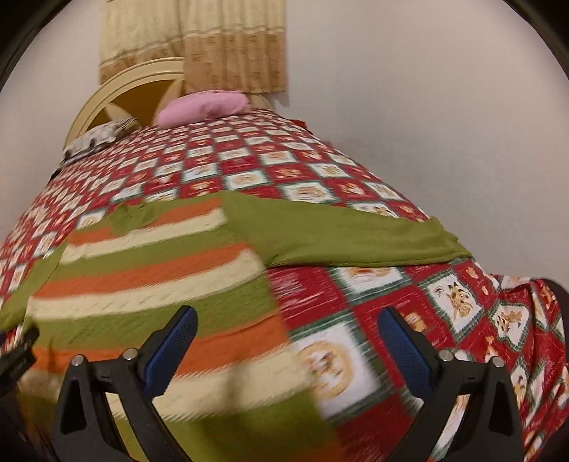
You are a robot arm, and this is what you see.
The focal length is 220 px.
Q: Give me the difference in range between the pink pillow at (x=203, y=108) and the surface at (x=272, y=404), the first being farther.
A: It's 821 millimeters farther away.
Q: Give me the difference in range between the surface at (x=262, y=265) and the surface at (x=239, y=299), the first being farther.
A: It's 34 millimeters farther away.
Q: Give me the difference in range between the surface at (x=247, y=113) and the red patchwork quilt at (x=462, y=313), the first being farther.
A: It's 876 millimeters farther away.
